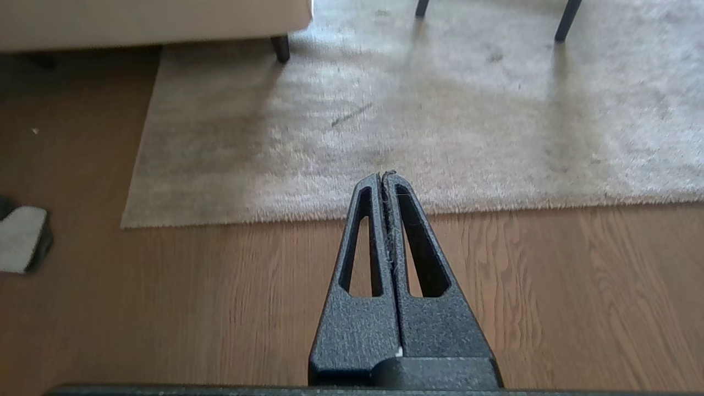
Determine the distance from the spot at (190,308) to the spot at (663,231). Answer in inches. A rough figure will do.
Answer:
~39 in
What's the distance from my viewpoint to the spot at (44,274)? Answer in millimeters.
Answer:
~746 mm
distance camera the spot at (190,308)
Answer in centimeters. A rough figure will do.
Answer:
~71 cm
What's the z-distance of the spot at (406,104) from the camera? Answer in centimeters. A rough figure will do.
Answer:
~87 cm
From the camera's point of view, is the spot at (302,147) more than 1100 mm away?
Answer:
no
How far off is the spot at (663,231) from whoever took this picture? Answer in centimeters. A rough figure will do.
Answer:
~73 cm
